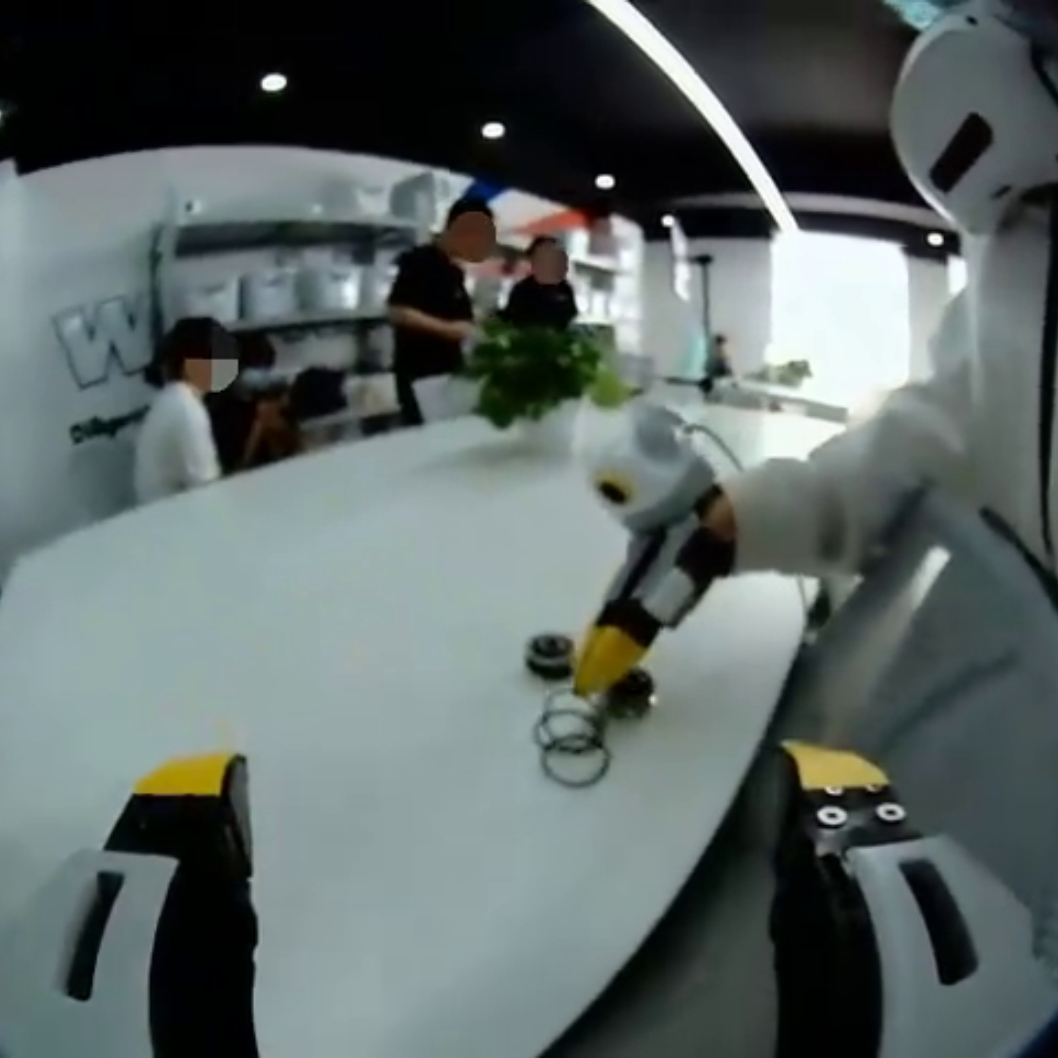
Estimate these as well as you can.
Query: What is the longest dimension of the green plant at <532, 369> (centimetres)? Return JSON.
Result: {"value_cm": 26.6}
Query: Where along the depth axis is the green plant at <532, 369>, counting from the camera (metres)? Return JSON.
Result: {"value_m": 0.880}
